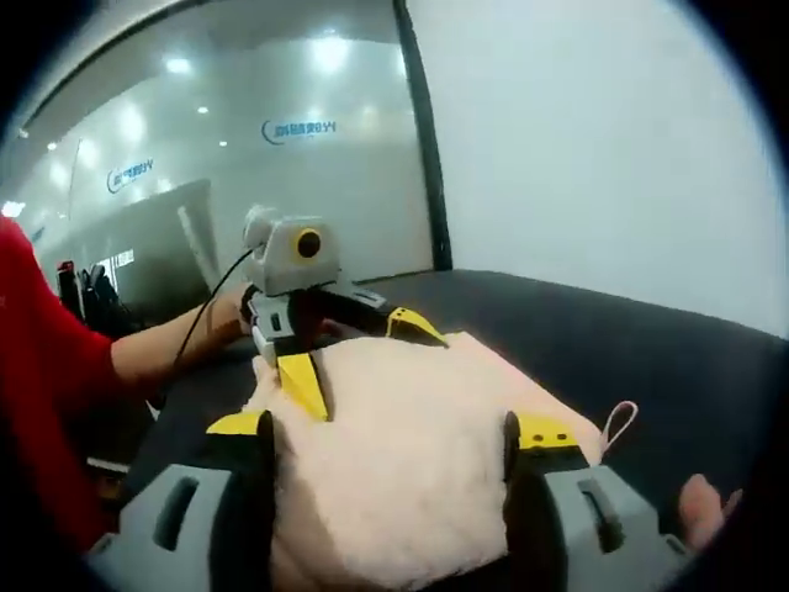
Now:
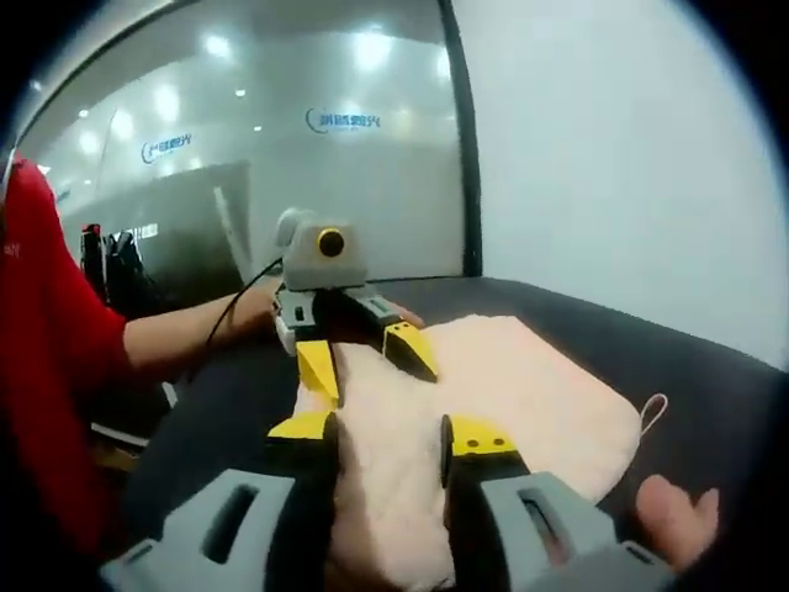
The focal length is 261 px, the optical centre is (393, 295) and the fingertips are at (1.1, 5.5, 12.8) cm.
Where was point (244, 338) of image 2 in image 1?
[214, 351]
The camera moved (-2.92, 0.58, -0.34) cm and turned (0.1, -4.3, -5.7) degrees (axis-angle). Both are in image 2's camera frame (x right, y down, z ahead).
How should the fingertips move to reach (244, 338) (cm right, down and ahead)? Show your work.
Match in image 1: (214, 351)
Lens distortion: too large to triangulate
Depth ≈ 28.8 cm
Right of the camera ≈ -18.8 cm
Down from the camera ≈ 5.4 cm
Offset = (right, down, depth) - fingertips = (-18.8, 5.4, 28.8) - (1.1, 5.5, 12.8) = (-19.9, -0.1, 16.0) cm
Between the fingers? no
